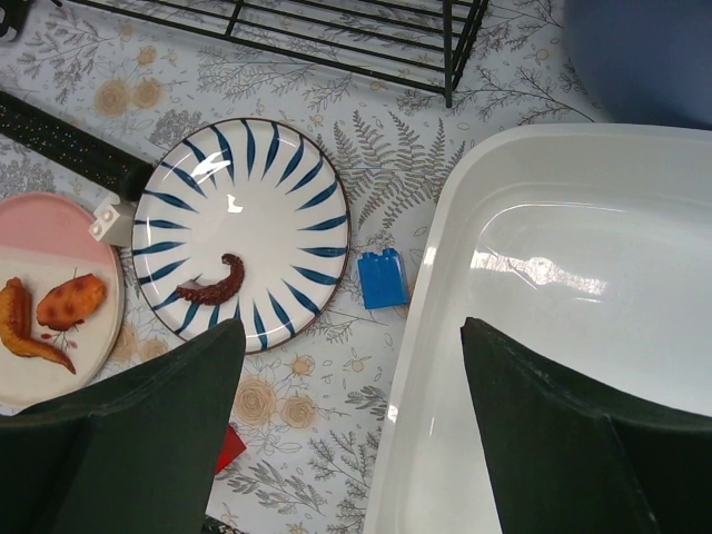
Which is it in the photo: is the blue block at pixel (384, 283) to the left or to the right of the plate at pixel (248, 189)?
right
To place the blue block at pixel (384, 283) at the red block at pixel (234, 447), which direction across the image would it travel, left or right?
left
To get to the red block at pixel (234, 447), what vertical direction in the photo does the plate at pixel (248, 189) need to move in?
down
